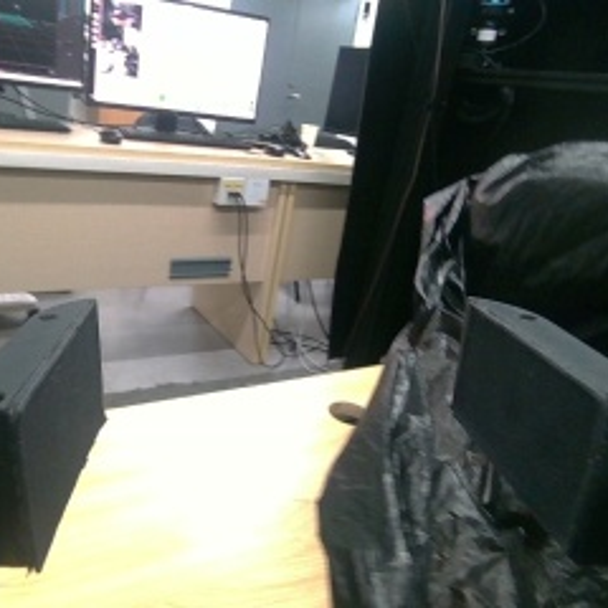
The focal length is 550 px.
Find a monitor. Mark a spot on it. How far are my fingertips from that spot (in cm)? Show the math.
Where the fingertips would meet: pixel (271, 340), depth ≈ 11.4 cm
Monitor: pixel (176, 54), depth ≈ 184.3 cm
Ahead = object depth − fingertip depth = 184.3 − 11.4 = 172.9 cm
Right of the fingertips ≈ -17.2 cm
Down from the fingertips ≈ -84.6 cm
Total distance = √(ahead² + right² + down²) = √(172.9² + (-17.2)² + (-84.6)²) = 193.3 cm
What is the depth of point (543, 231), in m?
0.166
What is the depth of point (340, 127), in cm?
244.2
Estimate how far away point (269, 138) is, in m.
2.057
